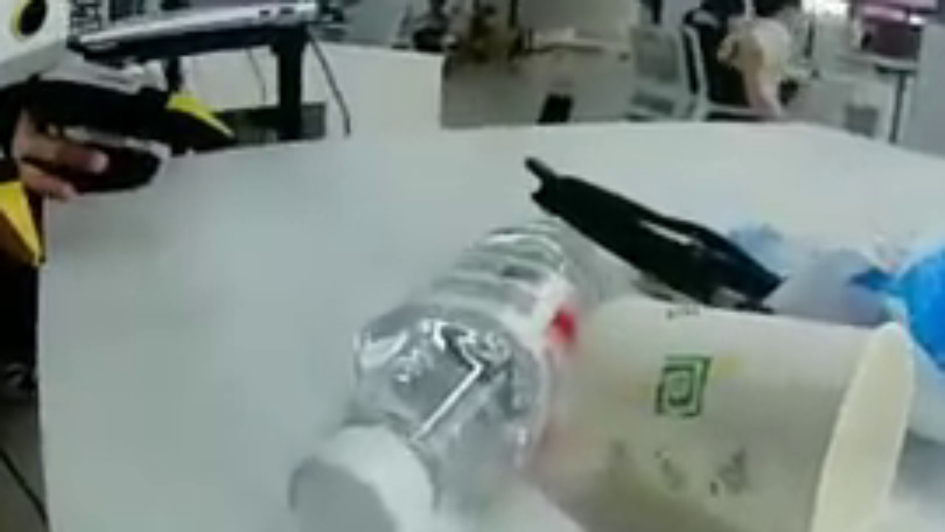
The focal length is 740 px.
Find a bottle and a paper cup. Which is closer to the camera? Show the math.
Bottle: at (453, 393), depth ≈ 20.0 cm
Paper cup: at (764, 421), depth ≈ 17.5 cm
Compare the depths: 17.5 < 20.0
Closer: paper cup
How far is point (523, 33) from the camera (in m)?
4.986
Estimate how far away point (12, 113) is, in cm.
31.3
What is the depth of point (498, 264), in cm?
25.4
